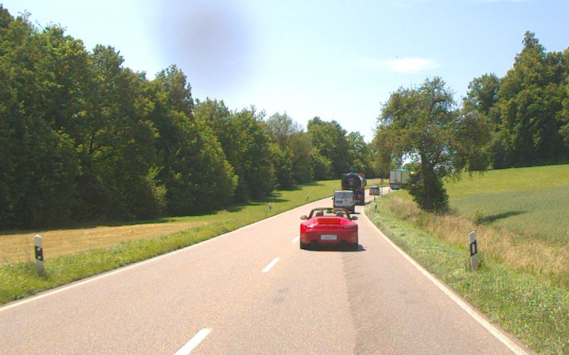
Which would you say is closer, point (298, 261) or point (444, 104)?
point (298, 261)

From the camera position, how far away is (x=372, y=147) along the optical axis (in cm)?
7027

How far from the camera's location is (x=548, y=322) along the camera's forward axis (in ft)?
30.4

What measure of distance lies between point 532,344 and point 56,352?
16.7 ft

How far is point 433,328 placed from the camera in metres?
9.89

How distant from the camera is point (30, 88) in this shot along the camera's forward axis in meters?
77.5

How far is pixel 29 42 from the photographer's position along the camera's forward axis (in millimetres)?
79336

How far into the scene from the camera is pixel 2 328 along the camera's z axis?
35.0 ft

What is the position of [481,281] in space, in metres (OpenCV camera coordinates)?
(3.54, 1.78, 14.30)

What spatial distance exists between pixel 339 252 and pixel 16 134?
55.2m

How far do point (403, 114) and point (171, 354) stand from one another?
189ft

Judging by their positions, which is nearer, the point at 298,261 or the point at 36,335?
the point at 36,335

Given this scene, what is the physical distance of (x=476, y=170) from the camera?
64682mm

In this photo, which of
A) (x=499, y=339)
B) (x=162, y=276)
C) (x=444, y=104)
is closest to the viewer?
(x=499, y=339)

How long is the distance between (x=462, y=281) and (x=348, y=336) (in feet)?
20.8

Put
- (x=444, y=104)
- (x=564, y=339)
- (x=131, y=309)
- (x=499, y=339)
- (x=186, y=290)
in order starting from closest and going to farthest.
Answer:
(x=564, y=339), (x=499, y=339), (x=131, y=309), (x=186, y=290), (x=444, y=104)

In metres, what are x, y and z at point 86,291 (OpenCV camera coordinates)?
(-3.58, 1.97, 14.93)

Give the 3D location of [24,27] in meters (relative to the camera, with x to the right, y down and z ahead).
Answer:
(-25.00, -13.73, 80.82)

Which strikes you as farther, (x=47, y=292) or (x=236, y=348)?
(x=47, y=292)

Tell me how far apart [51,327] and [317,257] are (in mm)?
12382

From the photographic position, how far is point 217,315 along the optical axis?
11053 millimetres

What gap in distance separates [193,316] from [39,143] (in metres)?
67.4

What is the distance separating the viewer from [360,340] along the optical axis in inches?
350
